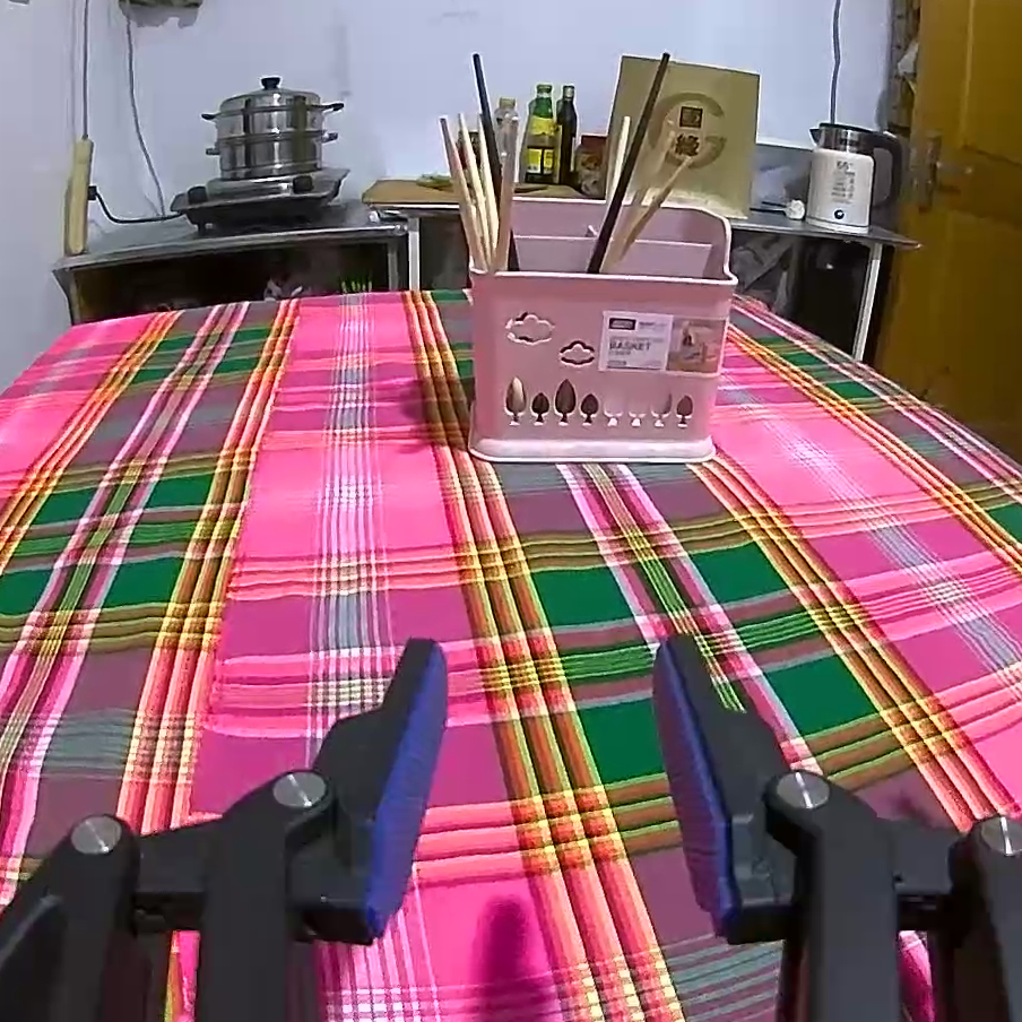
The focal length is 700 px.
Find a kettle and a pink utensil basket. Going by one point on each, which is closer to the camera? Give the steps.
Kettle: pixel (841, 182), depth ≈ 127.8 cm
Pink utensil basket: pixel (597, 366), depth ≈ 37.7 cm
Compare the depths: 37.7 < 127.8
Closer: pink utensil basket
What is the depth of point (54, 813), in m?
0.169
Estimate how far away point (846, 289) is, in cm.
155.1
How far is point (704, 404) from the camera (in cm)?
39.3
